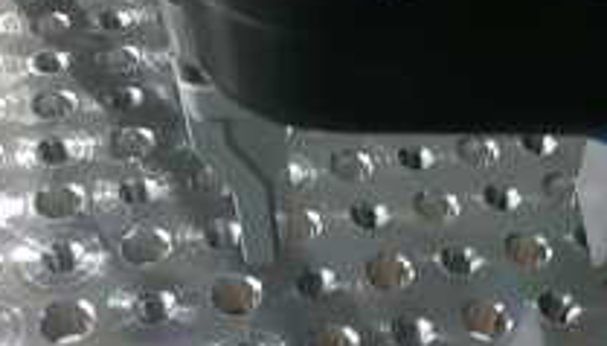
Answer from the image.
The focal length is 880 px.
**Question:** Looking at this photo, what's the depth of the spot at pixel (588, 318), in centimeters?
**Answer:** around 15.6 cm

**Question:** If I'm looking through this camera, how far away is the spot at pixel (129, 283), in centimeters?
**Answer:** around 15.8 cm

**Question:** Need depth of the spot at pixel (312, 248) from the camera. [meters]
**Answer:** around 0.166 m

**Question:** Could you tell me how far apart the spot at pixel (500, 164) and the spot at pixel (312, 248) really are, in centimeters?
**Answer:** around 4.7 cm

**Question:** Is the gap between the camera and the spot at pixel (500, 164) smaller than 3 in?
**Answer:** no

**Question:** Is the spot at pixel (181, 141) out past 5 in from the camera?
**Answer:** yes

